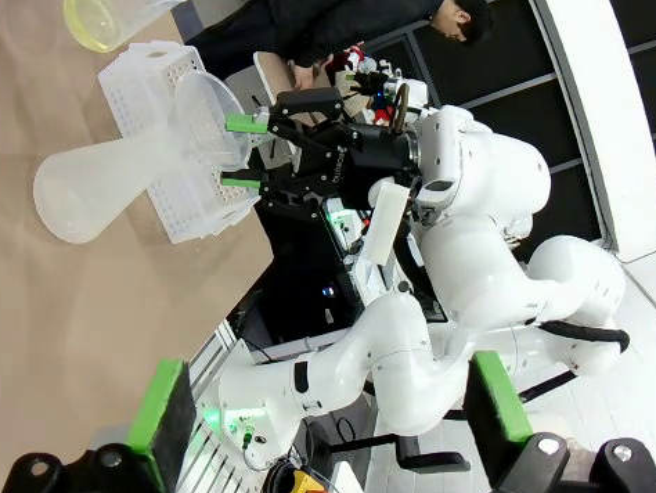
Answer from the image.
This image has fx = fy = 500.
> Note to self: check how much farther the surface at column 566, row 29 is from the camera than the surface at column 273, row 384.
3.019m
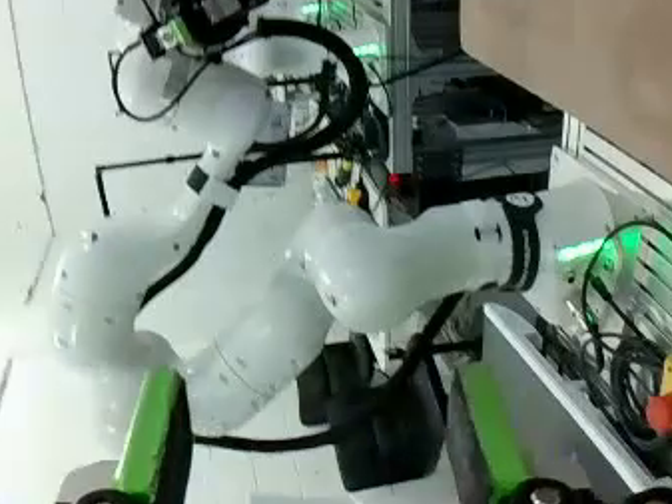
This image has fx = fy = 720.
> Note to self: check how much farther the surface at column 22, row 206 is from the camera than the surface at column 334, row 287.
3.276m
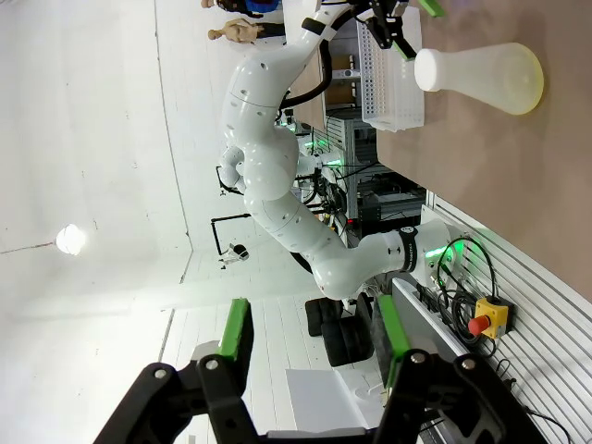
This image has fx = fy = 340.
> Note to self: check how much farther the surface at column 155, row 258 is from the camera than the flask at column 481, row 76.
3.878m
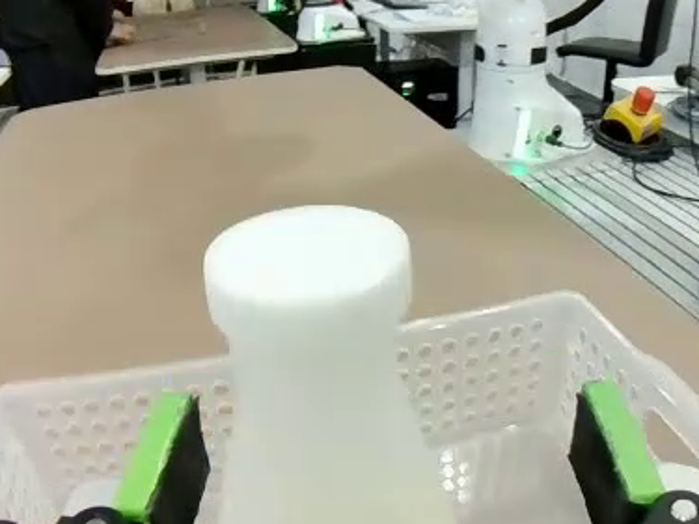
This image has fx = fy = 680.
> Note to self: check how much farther the surface at column 131, row 101 is from the camera than the flask at column 310, row 375.
0.858m
